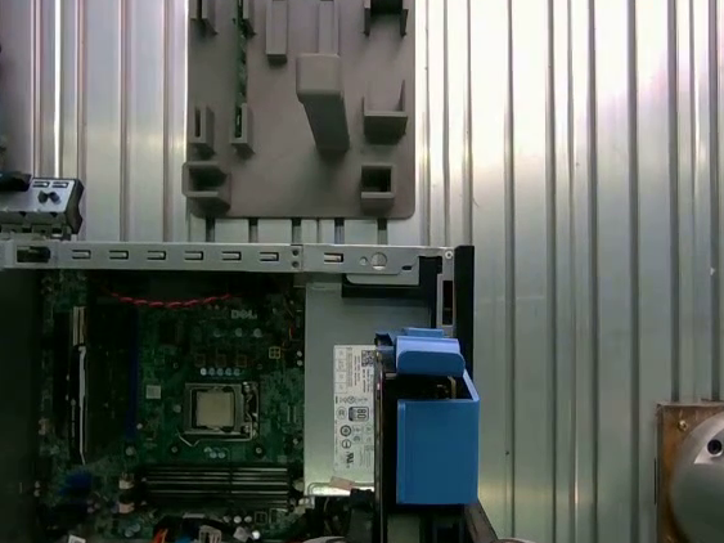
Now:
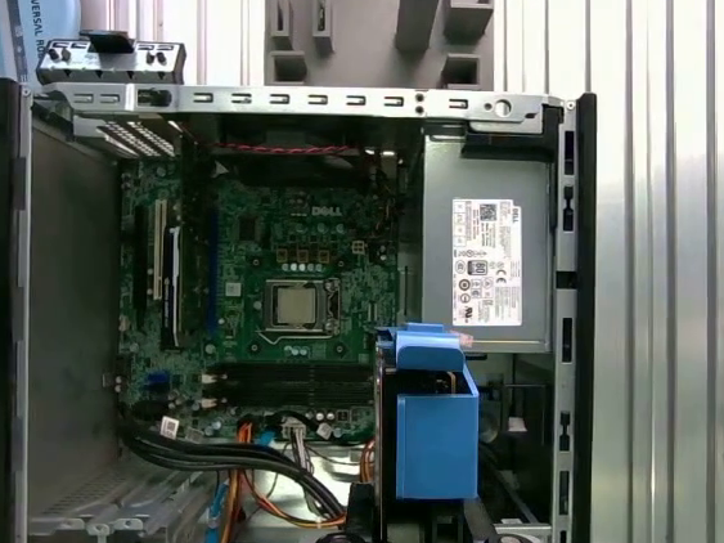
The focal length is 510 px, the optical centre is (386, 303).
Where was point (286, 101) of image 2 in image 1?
[162, 257]
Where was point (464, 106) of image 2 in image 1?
[340, 259]
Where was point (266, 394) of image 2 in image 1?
[186, 495]
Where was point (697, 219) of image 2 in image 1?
[620, 314]
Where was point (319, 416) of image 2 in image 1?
[237, 519]
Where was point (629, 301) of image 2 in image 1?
[551, 397]
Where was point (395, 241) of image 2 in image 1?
hidden
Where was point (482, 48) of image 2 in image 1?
[403, 147]
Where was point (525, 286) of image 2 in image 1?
hidden
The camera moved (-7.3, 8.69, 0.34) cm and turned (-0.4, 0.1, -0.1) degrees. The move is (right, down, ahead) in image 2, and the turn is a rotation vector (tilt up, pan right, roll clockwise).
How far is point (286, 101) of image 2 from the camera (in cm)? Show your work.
Match in image 1: (162, 257)
Lens distortion: small
With the camera's turn undone = (162, 257) rotated by (0.4, -0.1, 0.1) degrees = (161, 253)
Shift in y = 253 - 101 = 152 px
Pixels from centre = 253 - 303 = -50 px
Depth = (focal length · move down - pixels from centre · move ahead) / shift = (510 · 8.69 - (-50) · 0.34) / 152 = (4431.9 - (-17)) / 152 = 4448.9 / 152 = 29.3 cm
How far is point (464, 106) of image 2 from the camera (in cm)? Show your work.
Match in image 1: (340, 259)
Lens distortion: small
With the camera's turn undone = (340, 259) rotated by (0.4, -0.1, 0.1) degrees = (339, 255)
Shift in y = 255 - 106 = 149 px
Pixels from centre = 255 - 303 = -48 px
Depth = (focal length · move down - pixels from centre · move ahead) / shift = (510 · 8.69 - (-48) · 0.34) / 149 = (4431.9 - (-16.32)) / 149 = 4448.22 / 149 = 29.9 cm
